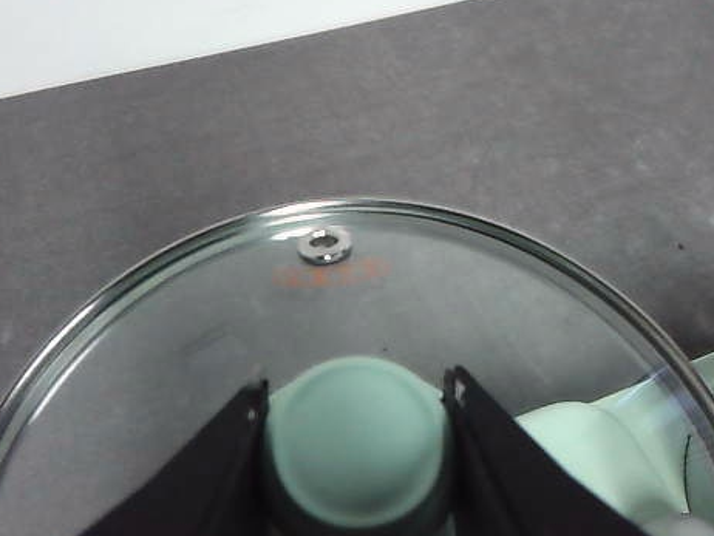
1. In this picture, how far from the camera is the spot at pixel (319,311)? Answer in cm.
16.3 cm, roughly.
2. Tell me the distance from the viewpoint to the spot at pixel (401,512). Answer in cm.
Roughly 9.8 cm.
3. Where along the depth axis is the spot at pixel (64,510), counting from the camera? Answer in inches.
Approximately 5.6 in.
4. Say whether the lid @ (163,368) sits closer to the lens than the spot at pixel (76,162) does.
Yes
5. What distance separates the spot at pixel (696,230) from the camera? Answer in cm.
Estimated at 49.4 cm.
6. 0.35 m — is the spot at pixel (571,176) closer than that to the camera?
No
